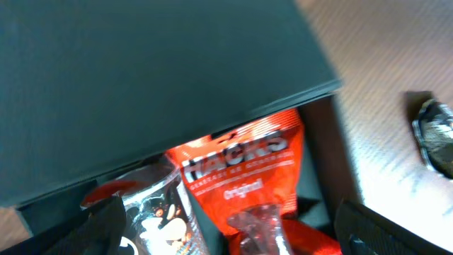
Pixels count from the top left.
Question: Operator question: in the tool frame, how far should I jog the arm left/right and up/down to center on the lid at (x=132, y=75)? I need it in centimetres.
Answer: Left: 5.5 centimetres, up: 4.0 centimetres.

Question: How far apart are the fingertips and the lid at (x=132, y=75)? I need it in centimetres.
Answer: 9.3 centimetres.

